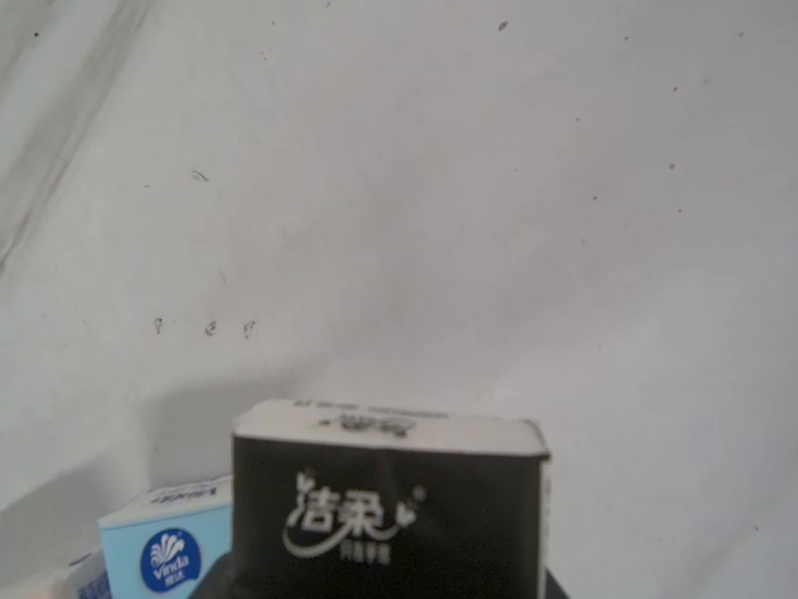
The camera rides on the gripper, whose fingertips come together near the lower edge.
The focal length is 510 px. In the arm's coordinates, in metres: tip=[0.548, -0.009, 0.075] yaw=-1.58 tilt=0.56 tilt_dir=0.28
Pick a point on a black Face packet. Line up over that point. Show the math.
Black Face packet: pixel (385, 542)
Spot straight below the gripper: (382, 579)
Offset right in the image ≈ 0.005 m
Offset up in the image ≈ 0.017 m
Image right, in the arm's axes = (cos(yaw), sin(yaw)) = (cos(-1.58), sin(-1.58)) = (-0.009, -1.000)
Image up, in the arm's axes = (-sin(yaw), cos(yaw)) = (1.000, -0.009)
Move = offset right · image right + offset up · image up = 0.005 · (-0.009, -1.000) + 0.017 · (1.000, -0.009) = (0.017, -0.005) m
Target = tip + move = (0.548, -0.009) + (0.017, -0.005) = (0.565, -0.014) m
Length of the move = √(0.017² + (-0.005)²) = 0.018 m
Lined up to begin with (within 0.02 m)? 0.018 < 0.02, so yes
